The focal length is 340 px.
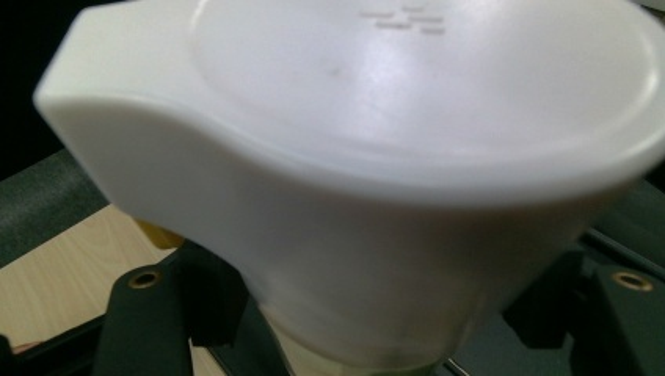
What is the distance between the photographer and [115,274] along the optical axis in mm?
495

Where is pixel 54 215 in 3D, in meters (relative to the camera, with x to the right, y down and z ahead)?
(-1.030, 0.103, 1.254)

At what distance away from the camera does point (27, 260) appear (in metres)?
0.504

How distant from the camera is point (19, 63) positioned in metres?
1.010

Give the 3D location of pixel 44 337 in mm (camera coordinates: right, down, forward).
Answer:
(-374, 196, 441)

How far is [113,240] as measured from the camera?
20.78 inches

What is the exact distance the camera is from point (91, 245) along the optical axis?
0.522 metres

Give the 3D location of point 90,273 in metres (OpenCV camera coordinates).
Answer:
(-0.354, 0.126, 0.496)

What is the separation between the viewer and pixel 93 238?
0.528 m

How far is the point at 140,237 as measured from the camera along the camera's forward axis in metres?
0.533

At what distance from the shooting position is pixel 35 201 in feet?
4.135

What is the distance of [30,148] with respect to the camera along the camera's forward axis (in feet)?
3.929
